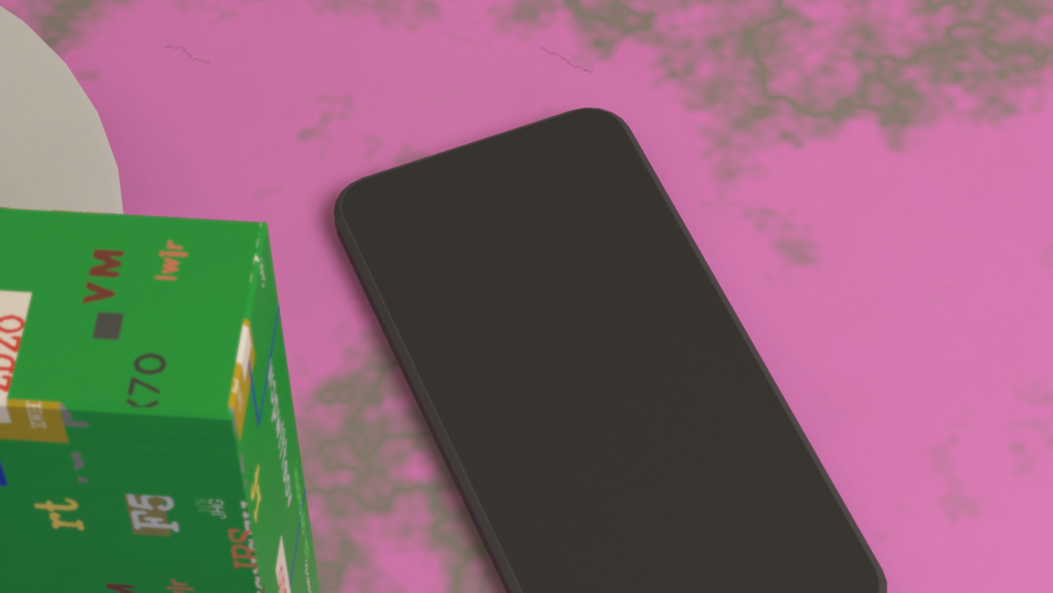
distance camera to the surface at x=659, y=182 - 0.661 m
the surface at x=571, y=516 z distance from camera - 0.603 m
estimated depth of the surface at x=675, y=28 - 0.700 m
